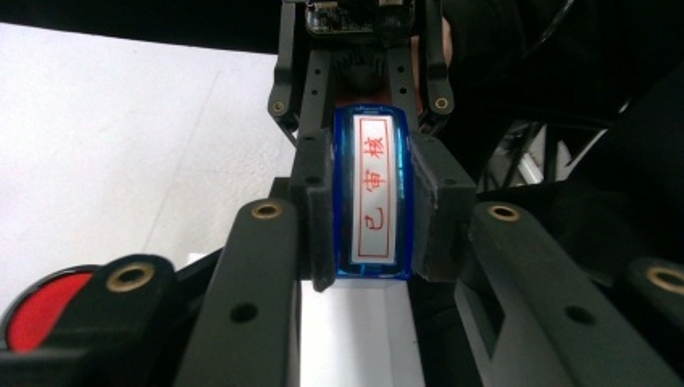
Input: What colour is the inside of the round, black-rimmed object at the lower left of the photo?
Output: Bright red
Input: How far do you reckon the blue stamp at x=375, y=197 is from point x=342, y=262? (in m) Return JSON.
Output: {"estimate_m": 0.026}
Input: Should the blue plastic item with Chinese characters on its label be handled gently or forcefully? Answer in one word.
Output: Gently
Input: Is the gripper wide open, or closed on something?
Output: Closed on an object
